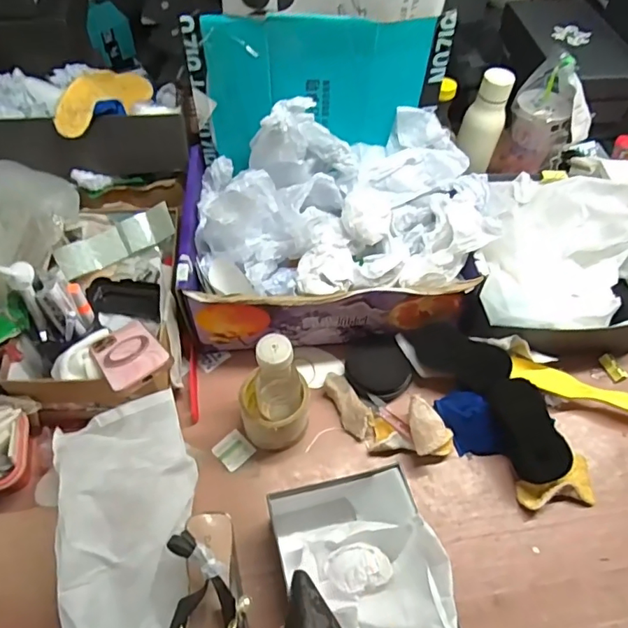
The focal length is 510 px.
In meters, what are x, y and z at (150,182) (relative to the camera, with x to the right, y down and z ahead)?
(-0.256, -0.207, 0.796)

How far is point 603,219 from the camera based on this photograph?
705 millimetres

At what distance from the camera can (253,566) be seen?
1.939 ft

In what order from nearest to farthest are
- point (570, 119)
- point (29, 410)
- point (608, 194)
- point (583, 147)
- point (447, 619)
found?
point (447, 619), point (29, 410), point (608, 194), point (570, 119), point (583, 147)

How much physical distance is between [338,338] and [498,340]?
0.729 feet

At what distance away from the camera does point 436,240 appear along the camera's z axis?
0.687 m

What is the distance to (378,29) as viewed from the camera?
65.5 cm

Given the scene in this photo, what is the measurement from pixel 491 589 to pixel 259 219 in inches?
22.02

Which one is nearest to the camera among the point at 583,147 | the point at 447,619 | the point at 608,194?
the point at 447,619

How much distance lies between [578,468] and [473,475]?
0.440 ft

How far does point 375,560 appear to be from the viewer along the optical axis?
1.746 feet

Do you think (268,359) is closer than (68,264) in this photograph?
Yes

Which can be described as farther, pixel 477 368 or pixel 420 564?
pixel 477 368

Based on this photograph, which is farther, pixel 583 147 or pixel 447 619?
pixel 583 147

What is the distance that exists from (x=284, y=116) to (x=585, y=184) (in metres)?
0.429

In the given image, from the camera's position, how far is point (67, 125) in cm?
70.9

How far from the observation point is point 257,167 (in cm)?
73.1

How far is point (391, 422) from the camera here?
670 millimetres

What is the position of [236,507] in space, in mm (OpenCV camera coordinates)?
(-96, 239, 627)

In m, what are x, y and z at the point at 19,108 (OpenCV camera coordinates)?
(-0.448, -0.313, 0.772)

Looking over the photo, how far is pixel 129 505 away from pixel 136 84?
0.633 meters

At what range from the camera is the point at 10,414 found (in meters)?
0.608

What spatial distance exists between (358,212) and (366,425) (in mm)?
284
